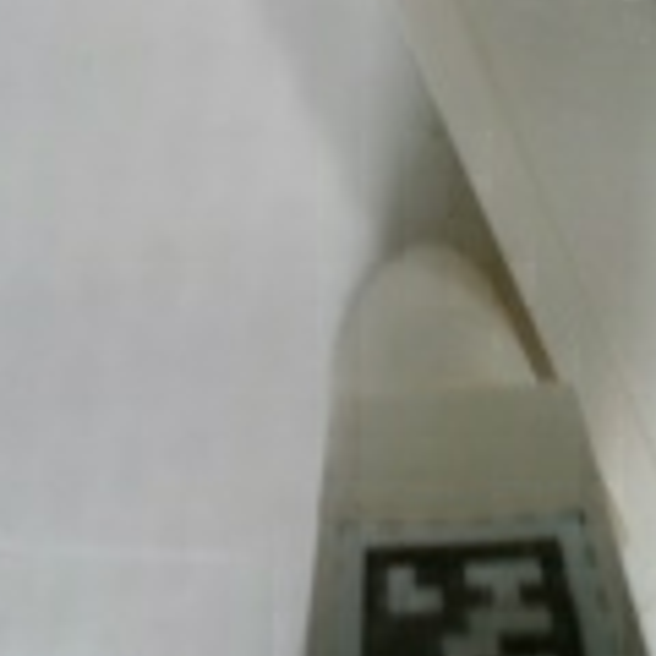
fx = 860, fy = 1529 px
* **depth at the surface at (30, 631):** 148 mm.
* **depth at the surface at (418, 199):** 138 mm.
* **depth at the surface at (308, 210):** 138 mm.
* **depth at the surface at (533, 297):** 114 mm.
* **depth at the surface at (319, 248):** 139 mm.
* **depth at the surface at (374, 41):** 134 mm.
